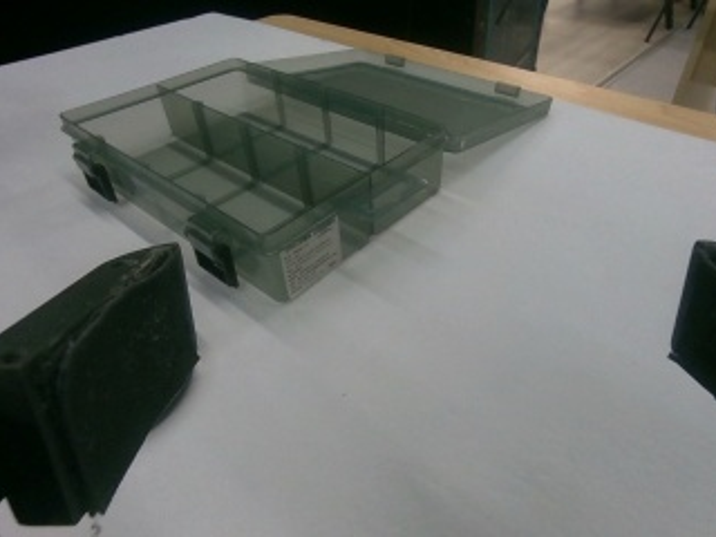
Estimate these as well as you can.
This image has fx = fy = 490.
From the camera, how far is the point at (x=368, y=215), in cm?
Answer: From the lens, the point at (x=368, y=215) is about 24.6cm away.
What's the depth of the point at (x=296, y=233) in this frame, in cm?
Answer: The point at (x=296, y=233) appears at a camera distance of 21.1cm.
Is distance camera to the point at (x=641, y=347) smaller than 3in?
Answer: Nope.
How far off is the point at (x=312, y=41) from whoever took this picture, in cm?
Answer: The point at (x=312, y=41) is at a depth of 54.5cm.
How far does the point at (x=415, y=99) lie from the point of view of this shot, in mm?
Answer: Along the camera's viewing axis, the point at (x=415, y=99) is 396mm out.
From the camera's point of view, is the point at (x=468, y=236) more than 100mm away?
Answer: Yep.
